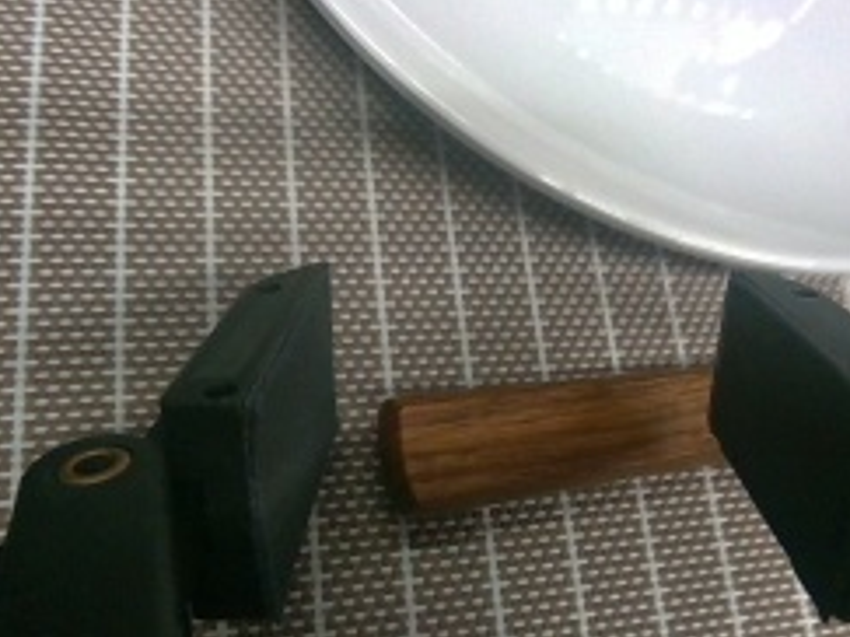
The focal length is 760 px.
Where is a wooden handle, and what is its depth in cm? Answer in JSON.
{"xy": [540, 439], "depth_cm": 10.6}
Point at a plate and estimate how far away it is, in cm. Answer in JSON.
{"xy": [694, 54], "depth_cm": 14.9}
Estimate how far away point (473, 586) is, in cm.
10.9
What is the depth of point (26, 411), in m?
0.101
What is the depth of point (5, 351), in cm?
10.3
